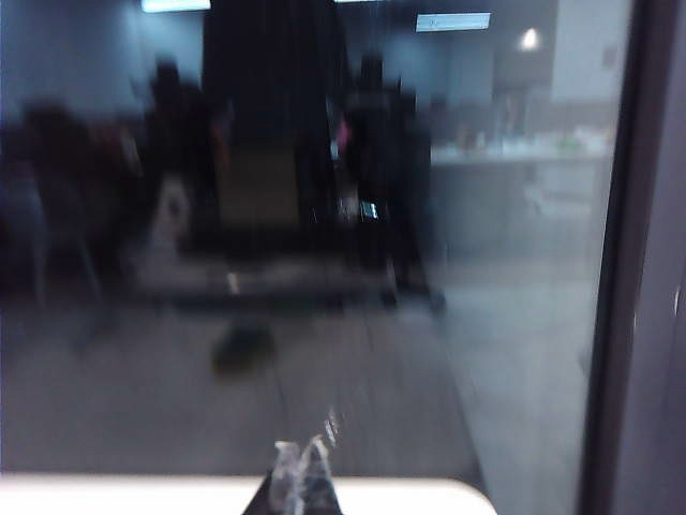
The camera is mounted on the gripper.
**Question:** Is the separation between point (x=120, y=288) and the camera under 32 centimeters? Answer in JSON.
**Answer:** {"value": false}

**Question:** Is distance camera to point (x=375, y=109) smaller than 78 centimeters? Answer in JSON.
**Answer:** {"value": true}

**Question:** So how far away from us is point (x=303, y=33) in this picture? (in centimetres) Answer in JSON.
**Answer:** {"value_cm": 42.2}

